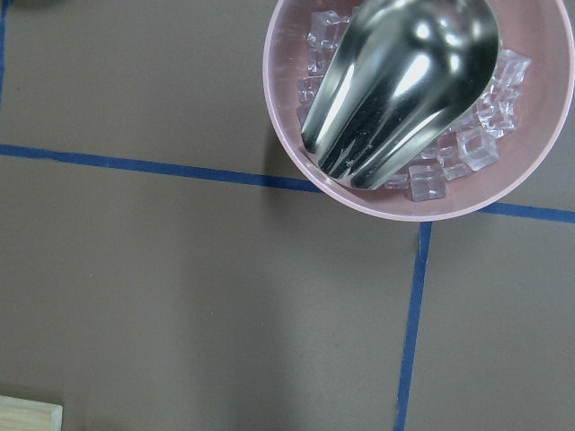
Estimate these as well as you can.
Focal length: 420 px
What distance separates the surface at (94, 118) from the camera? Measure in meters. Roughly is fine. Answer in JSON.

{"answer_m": 0.38}

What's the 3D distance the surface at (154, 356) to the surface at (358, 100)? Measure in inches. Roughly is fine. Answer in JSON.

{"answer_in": 11}

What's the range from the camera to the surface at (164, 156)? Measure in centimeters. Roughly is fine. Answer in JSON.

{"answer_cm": 38}

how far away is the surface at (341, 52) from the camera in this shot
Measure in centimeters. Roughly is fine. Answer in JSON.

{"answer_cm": 28}

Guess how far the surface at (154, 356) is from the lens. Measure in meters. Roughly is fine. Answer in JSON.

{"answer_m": 0.38}

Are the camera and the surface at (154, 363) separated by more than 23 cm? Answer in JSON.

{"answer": true}

